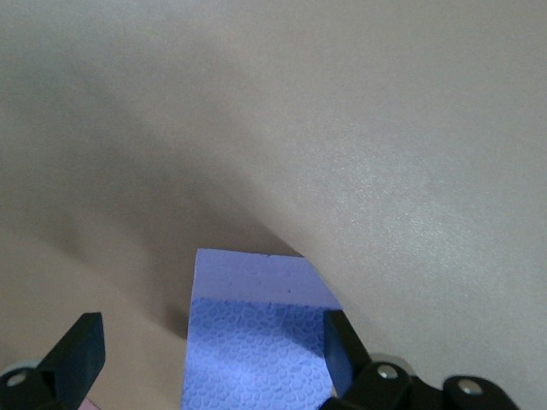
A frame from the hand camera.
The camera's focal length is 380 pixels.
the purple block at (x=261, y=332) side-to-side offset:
Right by 19 mm
